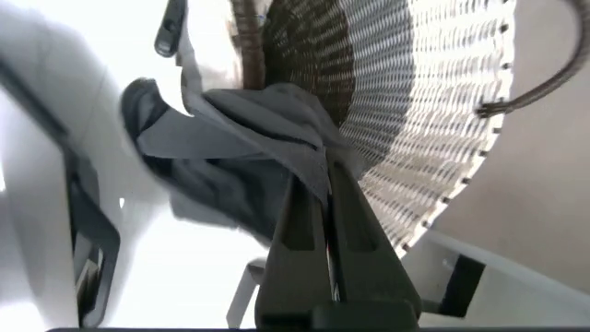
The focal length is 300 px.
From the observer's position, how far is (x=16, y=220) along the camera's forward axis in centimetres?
34.5

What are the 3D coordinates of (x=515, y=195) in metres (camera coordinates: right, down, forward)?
(0.611, 0.079, 0.803)

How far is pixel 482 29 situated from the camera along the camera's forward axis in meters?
0.343

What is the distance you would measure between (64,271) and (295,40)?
568 mm

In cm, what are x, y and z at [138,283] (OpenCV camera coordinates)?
(-34.4, 26.4, 66.2)

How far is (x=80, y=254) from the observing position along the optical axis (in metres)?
0.411

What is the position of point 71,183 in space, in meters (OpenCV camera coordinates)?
(-0.284, 0.023, 0.379)

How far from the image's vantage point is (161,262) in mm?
670

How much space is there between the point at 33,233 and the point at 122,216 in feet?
0.866

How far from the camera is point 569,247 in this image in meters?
0.690

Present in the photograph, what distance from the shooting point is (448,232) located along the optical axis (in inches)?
36.43

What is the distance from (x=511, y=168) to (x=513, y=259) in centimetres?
24.9

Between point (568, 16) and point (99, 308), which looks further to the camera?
point (568, 16)

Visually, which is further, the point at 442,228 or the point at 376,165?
the point at 442,228

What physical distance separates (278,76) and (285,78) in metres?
0.017

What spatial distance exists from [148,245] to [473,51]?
0.687 m

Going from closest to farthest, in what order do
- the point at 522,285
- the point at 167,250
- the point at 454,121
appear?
the point at 454,121
the point at 167,250
the point at 522,285

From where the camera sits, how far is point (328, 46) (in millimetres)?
610

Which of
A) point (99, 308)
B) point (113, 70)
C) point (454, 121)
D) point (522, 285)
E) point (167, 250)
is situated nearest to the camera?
point (454, 121)

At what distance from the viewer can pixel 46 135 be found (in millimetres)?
352

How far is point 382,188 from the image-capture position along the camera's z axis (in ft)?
1.354

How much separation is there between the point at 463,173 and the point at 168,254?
612 mm

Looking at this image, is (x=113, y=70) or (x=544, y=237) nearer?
(x=113, y=70)
